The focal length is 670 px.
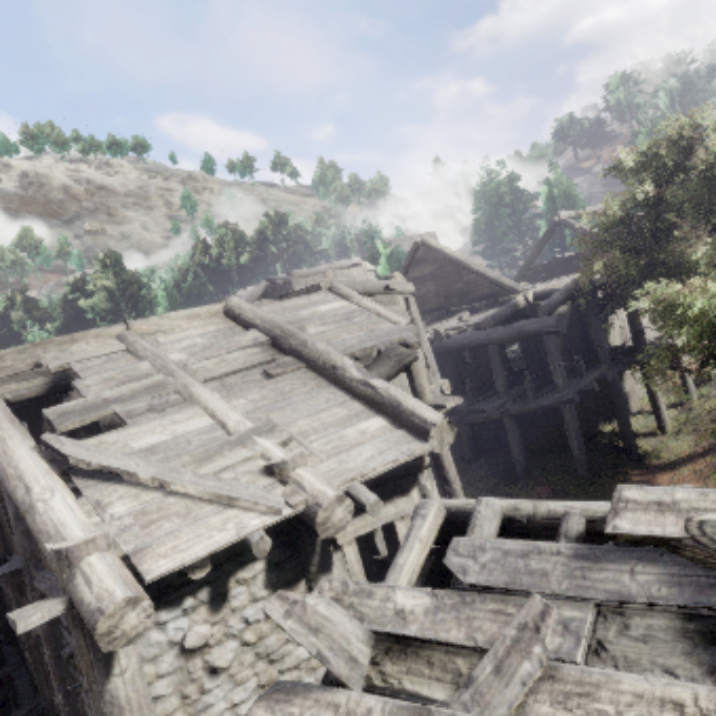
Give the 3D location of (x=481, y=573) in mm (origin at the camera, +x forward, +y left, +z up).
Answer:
(4685, -887, -1519)

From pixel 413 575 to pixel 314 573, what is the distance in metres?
4.00

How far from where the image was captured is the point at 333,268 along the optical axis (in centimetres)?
3681

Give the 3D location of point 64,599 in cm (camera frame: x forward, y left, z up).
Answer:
(758, 294, -248)

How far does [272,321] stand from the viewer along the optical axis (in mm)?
13091

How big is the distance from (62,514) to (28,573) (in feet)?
6.33

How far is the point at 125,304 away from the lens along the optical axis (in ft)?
246

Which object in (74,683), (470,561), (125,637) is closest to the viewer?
(470,561)

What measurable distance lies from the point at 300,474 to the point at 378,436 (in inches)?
60.8

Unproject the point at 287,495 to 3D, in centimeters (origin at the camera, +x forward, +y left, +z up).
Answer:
(875, 82, -173)

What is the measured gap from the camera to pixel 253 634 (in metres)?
8.68

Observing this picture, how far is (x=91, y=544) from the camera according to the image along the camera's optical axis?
778cm

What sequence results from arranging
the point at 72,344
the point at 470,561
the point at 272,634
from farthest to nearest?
the point at 72,344 → the point at 272,634 → the point at 470,561

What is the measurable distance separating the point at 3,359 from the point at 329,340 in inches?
209

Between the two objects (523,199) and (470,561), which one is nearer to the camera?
(470,561)

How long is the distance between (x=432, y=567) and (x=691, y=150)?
50.1 ft

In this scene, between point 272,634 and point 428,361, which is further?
point 428,361

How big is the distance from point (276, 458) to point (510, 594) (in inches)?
211

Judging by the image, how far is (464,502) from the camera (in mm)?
6089

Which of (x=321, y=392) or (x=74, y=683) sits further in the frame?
(x=321, y=392)

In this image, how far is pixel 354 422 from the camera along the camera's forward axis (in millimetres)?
10447

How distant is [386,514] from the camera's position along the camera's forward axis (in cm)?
998

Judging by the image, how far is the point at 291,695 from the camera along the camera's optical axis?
5061 mm
